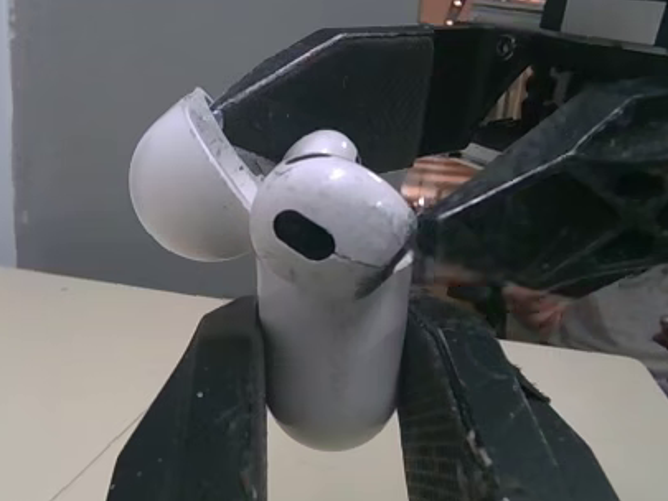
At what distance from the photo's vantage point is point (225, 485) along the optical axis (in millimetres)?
60

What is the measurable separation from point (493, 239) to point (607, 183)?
1.6 centimetres

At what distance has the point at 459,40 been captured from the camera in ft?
0.424

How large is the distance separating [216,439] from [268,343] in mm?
20

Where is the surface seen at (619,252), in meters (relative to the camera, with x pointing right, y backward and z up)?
(0.040, -0.095, 0.000)

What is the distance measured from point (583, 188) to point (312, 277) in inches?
1.51

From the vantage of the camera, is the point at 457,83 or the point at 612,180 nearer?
the point at 612,180

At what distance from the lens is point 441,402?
71 millimetres

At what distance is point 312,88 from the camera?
0.104 metres

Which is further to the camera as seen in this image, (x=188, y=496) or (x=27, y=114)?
(x=27, y=114)

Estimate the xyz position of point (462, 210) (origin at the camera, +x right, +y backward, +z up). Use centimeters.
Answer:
(1.6, -8.6, 0.5)

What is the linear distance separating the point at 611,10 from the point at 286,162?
0.274ft

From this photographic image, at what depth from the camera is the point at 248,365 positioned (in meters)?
0.074

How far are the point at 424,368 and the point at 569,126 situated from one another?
0.038 meters

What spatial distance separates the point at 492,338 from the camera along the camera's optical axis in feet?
0.258

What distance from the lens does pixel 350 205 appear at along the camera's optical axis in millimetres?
70

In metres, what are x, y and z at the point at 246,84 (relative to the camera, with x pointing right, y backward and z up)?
(-0.013, -0.098, 0.025)

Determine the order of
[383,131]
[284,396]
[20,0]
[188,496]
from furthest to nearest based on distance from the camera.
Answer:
[20,0] → [383,131] → [284,396] → [188,496]

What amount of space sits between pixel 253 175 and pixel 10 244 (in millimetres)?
849

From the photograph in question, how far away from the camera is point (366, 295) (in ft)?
0.246

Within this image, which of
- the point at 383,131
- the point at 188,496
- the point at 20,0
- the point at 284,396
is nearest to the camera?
the point at 188,496

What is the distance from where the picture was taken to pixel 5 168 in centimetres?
79.9
